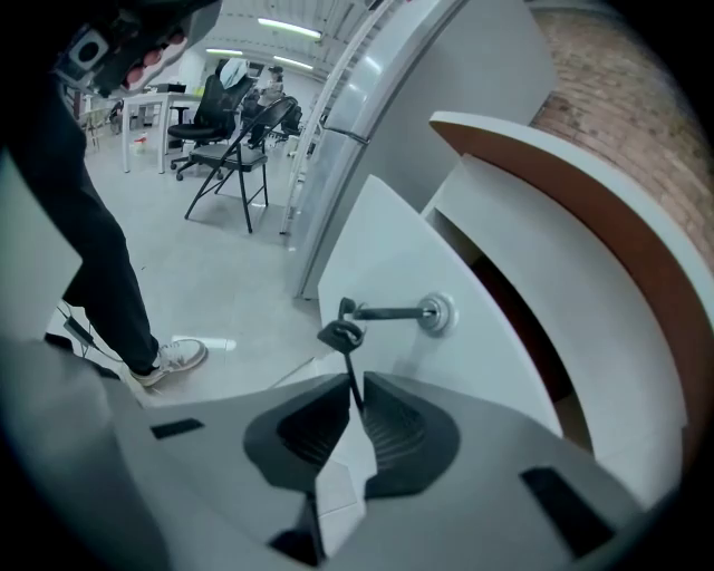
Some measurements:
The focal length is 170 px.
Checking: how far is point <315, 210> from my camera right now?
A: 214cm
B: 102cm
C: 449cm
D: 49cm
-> D
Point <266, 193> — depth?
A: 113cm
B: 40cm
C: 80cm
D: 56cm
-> A
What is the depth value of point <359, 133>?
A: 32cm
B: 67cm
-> A
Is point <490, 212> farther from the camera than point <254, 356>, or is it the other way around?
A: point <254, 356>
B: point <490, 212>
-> A
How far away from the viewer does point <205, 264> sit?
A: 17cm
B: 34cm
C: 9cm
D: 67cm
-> D
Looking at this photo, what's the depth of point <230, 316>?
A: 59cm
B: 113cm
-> A
